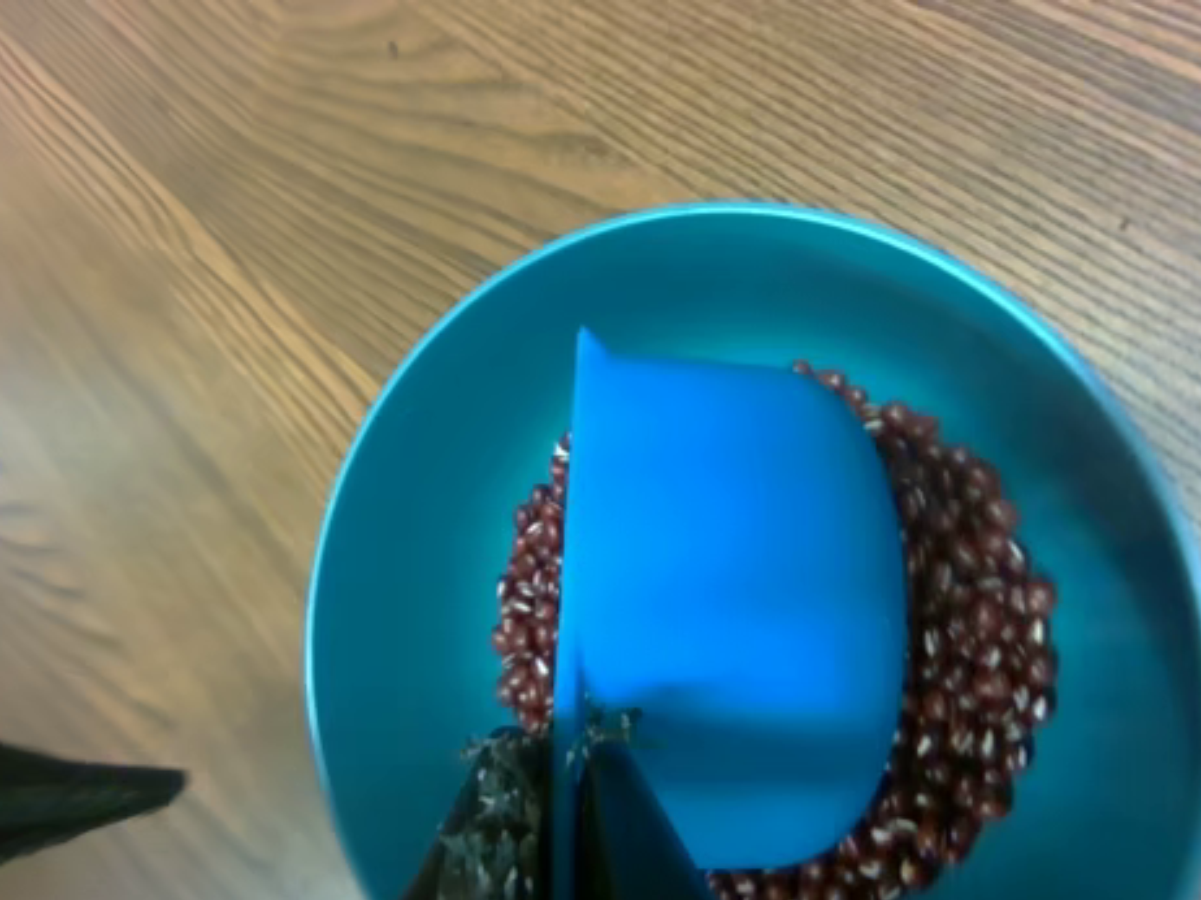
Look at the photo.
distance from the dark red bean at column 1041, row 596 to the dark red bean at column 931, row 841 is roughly 2.2 inches
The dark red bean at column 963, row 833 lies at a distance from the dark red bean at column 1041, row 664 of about 1.5 inches.
